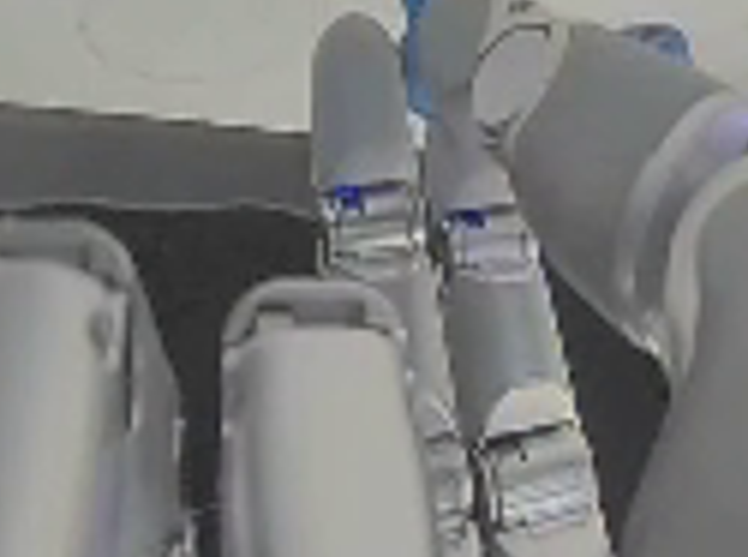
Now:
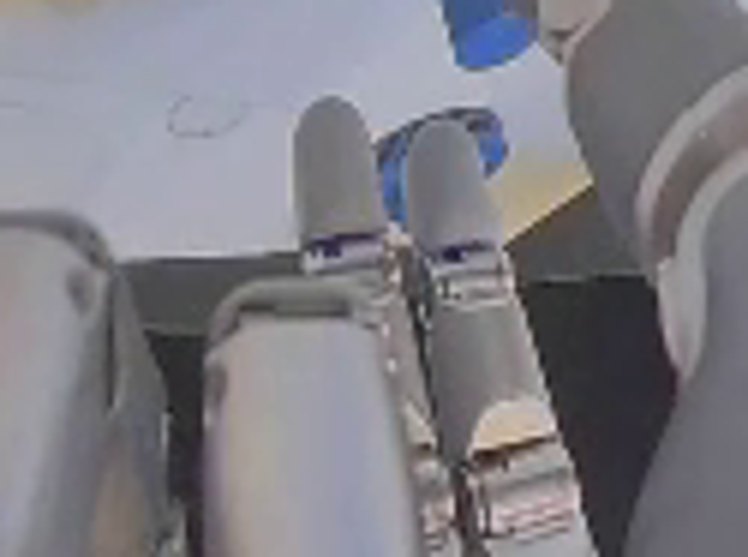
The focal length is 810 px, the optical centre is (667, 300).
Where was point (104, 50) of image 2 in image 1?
out of view
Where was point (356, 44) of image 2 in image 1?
out of view
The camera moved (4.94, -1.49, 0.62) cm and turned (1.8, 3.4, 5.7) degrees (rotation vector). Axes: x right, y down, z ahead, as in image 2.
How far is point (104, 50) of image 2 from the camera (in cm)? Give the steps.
In image 1: out of view, so can't triangulate
Estimated depth ≈ 16.1 cm
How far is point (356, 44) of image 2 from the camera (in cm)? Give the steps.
In image 1: out of view, so can't triangulate
Estimated depth ≈ 21.5 cm
